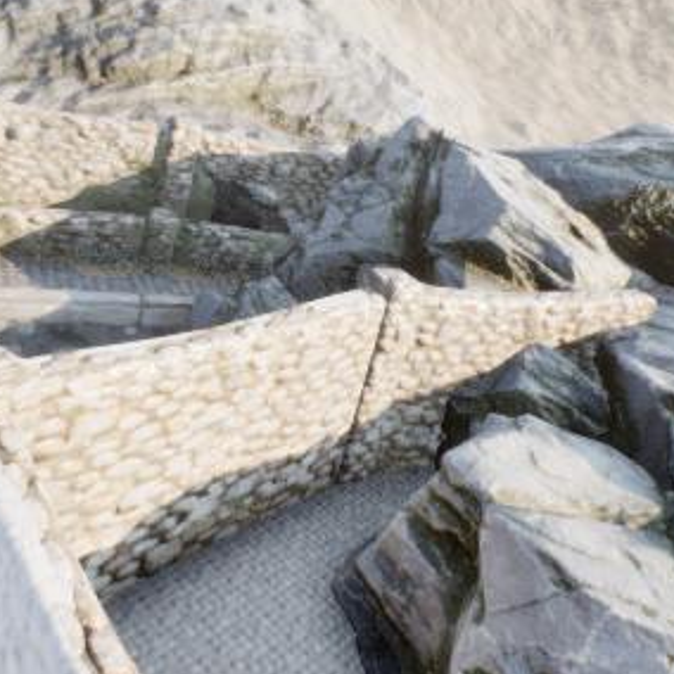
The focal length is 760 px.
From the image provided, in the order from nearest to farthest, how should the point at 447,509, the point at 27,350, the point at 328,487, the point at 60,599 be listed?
the point at 60,599
the point at 447,509
the point at 328,487
the point at 27,350

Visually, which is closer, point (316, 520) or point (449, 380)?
point (316, 520)

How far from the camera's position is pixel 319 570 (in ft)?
33.7

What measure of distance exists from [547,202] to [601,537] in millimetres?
9183

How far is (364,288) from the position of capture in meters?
10.8

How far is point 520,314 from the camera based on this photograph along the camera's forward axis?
40.9ft

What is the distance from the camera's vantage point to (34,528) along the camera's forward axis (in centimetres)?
542

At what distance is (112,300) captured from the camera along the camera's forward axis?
15.2 meters

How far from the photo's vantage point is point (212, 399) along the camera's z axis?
8822mm

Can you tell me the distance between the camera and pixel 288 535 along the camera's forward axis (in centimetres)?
1070

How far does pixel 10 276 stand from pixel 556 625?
12.7 m

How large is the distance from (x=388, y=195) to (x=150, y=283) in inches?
218

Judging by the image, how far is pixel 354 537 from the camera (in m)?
11.0

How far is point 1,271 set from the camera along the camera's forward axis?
1543cm

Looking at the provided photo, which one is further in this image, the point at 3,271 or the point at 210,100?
the point at 210,100

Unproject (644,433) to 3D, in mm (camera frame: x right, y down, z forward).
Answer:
(4475, 1305, 11312)

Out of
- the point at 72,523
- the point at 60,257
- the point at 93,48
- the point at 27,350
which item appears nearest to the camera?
the point at 72,523

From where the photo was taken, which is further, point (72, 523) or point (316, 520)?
point (316, 520)

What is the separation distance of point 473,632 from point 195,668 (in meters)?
3.25

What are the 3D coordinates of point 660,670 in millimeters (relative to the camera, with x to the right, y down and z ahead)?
(2293, 2276, 5793)

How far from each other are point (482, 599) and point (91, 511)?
3900 mm

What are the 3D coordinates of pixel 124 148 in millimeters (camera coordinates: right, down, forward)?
(-4860, -4392, 17068)

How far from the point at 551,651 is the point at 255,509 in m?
5.18
